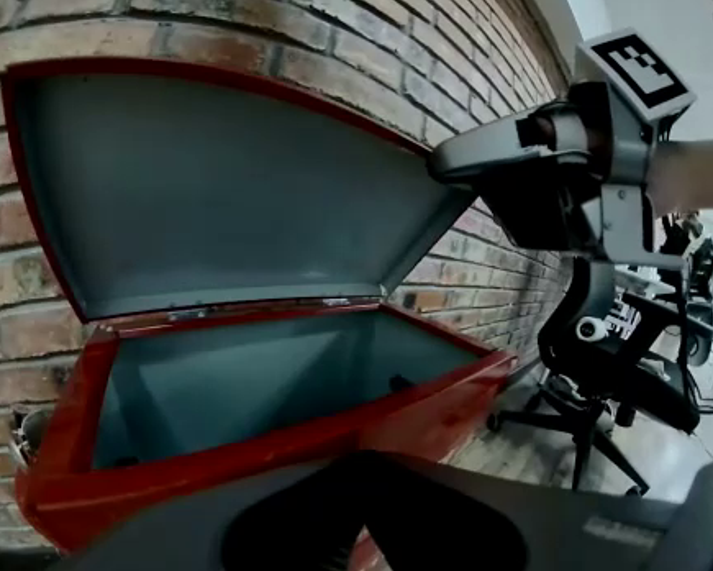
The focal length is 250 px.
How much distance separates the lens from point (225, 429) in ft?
0.81

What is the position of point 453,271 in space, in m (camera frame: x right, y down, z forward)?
(0.210, -0.034, 0.526)

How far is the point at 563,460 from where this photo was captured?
1.980 feet

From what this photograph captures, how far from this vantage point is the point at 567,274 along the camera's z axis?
1.32 m

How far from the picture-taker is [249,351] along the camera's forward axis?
254mm

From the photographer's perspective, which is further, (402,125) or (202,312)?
(402,125)

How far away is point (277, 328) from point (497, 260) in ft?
2.03

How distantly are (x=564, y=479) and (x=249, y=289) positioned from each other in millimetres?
1070

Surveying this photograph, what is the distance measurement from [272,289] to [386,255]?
0.464 feet

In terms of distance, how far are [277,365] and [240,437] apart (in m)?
0.11

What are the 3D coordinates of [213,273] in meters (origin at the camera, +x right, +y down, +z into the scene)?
(-0.131, -0.015, 0.212)

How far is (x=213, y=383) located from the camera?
232 millimetres

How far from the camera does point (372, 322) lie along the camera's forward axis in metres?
0.35

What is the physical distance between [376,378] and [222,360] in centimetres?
22.4

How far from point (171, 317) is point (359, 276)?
0.728 feet

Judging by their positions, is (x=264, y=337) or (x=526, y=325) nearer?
(x=264, y=337)

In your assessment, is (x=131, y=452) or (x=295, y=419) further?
(x=295, y=419)

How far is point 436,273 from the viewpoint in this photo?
49.1 cm

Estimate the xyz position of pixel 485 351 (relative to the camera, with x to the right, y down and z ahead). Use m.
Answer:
(0.129, 0.062, 0.221)

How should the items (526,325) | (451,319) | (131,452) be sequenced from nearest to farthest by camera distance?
1. (131,452)
2. (451,319)
3. (526,325)

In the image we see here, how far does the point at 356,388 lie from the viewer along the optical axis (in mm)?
369

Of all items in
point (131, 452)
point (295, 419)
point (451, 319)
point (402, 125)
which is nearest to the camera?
point (131, 452)

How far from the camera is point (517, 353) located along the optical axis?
3.455 feet
